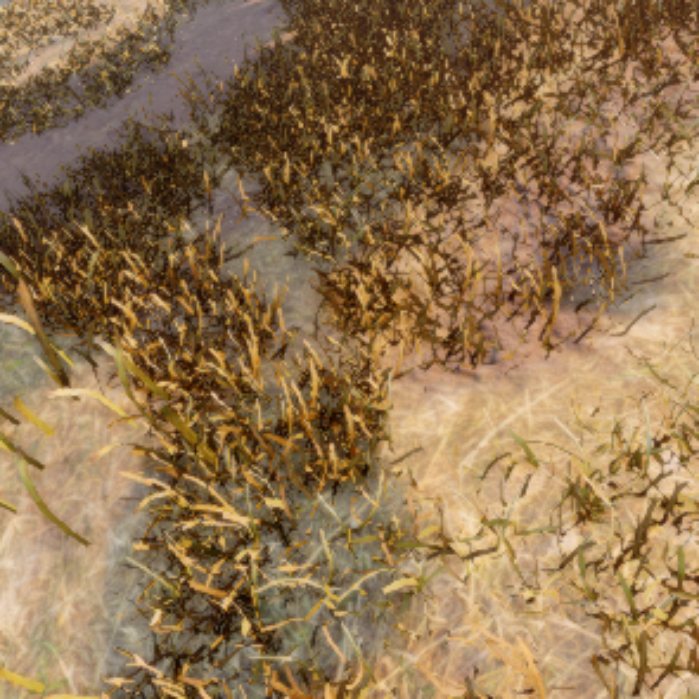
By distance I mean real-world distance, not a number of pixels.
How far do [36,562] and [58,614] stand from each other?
19.3 inches

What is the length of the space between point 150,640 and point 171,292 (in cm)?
295

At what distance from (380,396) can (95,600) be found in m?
2.45

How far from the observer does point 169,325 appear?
6.43 meters

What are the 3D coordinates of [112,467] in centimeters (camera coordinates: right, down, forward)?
(-187, 90, 604)

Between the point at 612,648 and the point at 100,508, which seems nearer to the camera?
the point at 612,648

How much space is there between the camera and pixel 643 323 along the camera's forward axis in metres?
5.56

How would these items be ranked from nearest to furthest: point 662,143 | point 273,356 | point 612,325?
point 612,325 < point 273,356 < point 662,143

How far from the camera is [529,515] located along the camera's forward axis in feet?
14.6

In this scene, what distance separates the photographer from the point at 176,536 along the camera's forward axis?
5.30 metres

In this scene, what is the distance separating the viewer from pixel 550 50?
24.0 feet

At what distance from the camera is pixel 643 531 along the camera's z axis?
12.8 feet

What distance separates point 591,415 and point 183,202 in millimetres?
4738

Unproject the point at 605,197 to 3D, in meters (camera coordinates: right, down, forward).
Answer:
(2.18, -1.32, 6.43)

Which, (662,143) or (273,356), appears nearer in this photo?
(273,356)

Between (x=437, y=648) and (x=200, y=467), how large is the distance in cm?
227

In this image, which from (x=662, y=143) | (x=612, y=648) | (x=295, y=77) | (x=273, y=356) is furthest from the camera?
(x=295, y=77)

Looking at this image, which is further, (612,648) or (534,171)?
(534,171)

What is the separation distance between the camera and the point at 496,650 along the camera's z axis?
3518mm

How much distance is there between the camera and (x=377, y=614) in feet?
14.5

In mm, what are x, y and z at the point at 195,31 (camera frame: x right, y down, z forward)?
(-2525, -5217, 11810)

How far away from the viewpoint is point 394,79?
27.2 ft

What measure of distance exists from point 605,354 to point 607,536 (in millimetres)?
1553
